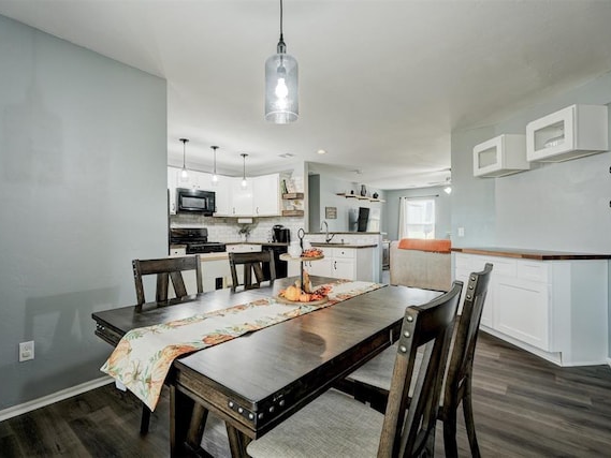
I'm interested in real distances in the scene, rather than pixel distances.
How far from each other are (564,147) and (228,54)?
2770 mm

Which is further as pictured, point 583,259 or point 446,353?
point 583,259

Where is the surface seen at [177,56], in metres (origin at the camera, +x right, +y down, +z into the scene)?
(-0.94, -1.26, 2.24)

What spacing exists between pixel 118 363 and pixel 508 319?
127 inches

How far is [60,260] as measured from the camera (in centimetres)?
201

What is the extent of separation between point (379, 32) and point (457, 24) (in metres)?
0.47

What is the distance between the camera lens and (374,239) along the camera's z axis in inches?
219

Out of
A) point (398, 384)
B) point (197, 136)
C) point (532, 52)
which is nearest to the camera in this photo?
point (398, 384)

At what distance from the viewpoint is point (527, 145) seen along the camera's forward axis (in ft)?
9.85

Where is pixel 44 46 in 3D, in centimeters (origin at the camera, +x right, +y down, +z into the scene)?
(-169, -118, 194)

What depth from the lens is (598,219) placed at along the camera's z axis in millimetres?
2738

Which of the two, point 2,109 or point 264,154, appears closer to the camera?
point 2,109

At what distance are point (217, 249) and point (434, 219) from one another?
7041 mm

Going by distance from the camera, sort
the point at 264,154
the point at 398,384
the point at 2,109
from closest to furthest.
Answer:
the point at 398,384 < the point at 2,109 < the point at 264,154

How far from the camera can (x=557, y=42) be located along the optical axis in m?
2.21

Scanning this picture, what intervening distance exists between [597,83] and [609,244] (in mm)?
1372

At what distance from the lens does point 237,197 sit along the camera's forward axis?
5.85 meters

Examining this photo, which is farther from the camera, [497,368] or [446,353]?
[497,368]

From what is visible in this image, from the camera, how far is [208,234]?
5.75m

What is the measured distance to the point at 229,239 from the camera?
6122mm

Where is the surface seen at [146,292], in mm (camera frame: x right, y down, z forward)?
(-1291, 514, 2466)

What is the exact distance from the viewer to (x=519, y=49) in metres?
2.28

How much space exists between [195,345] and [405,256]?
5200 mm
